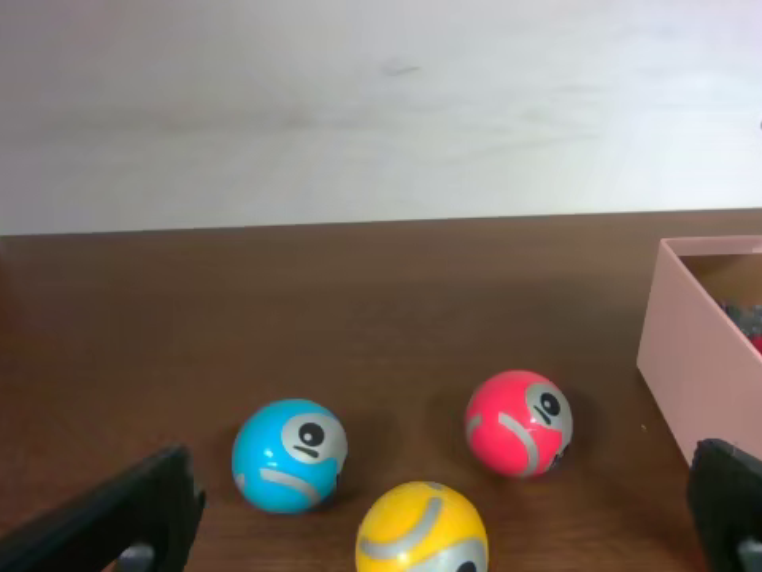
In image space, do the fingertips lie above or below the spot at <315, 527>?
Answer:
Above.
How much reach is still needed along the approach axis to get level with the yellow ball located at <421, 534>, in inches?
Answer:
2.8 in.
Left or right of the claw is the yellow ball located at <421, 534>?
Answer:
Left.
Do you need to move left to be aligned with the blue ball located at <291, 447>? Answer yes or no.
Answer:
Yes.
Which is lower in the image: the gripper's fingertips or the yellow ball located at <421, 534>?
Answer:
The yellow ball located at <421, 534>.
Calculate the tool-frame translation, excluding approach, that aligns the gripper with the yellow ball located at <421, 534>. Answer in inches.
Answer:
Left: 0.4 in; down: 4.3 in.
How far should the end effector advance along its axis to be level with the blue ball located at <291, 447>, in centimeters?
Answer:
12.0 cm.
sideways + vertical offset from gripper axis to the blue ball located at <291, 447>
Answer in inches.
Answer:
Left: 3.0 in; down: 4.3 in.
